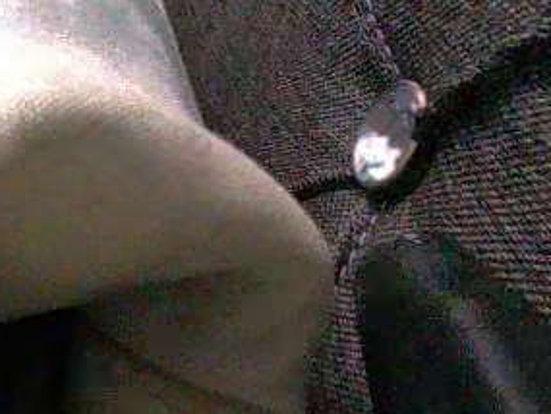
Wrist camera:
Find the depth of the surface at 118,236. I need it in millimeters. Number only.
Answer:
65
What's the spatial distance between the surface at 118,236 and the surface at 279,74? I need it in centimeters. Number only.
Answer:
9.9
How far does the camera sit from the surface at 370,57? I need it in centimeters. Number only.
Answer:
13.3
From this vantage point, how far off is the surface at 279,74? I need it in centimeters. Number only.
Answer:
15.9
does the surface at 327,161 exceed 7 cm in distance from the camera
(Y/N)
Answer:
Y
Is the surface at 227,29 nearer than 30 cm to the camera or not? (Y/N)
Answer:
Y
